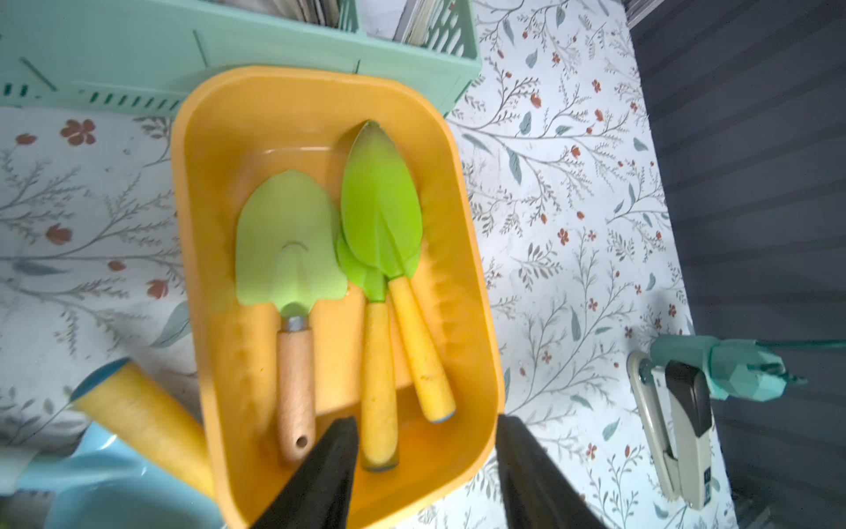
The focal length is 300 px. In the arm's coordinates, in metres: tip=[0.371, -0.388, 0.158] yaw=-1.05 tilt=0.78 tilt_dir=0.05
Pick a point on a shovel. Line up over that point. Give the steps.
Shovel: pixel (289, 274)
Going straight down, the gripper lands at: (345, 374)
Error right in the picture: about -0.043 m
Error up in the picture: about 0.064 m
Picture right, in the arm's axes = (cos(yaw), sin(yaw)) = (cos(-1.05), sin(-1.05)) = (0.498, -0.867)
Picture up, in the arm's axes = (-sin(yaw), cos(yaw)) = (0.867, 0.498)
Move = error right * picture right + error up * picture up = -0.043 * (0.498, -0.867) + 0.064 * (0.867, 0.498) = (0.034, 0.069) m
New position = tip + move = (0.371, -0.388) + (0.034, 0.069) = (0.405, -0.319) m
Distance to move = sqrt(0.034^2 + 0.069^2) = 0.077 m
Already lined up (within 0.02 m)? 0.077 >= 0.02, so no
